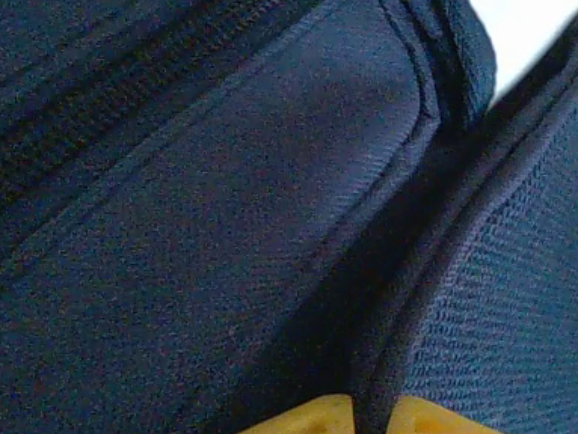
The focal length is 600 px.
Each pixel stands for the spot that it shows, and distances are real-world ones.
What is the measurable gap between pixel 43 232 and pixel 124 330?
0.059ft

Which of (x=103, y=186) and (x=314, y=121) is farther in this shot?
(x=314, y=121)

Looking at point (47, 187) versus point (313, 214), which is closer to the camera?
point (47, 187)

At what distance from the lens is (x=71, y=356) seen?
0.08 m

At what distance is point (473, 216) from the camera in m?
0.11

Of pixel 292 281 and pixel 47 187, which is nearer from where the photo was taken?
pixel 47 187

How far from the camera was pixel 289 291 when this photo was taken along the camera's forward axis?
0.355ft

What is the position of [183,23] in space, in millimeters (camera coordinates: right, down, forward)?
(-17, -32, 100)

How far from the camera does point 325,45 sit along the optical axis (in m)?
0.12

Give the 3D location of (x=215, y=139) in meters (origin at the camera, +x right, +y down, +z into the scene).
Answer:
(-0.012, -0.013, 0.102)

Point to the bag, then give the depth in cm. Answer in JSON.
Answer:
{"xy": [468, 238], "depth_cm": 10.9}

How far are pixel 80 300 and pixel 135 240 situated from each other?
0.01m

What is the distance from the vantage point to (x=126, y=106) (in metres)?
0.09

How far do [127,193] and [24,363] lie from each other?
0.03 metres

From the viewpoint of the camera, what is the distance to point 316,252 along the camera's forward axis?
112 millimetres

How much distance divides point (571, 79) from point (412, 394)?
0.11 metres

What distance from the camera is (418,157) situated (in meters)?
0.13

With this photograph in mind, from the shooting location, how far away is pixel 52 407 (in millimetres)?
83
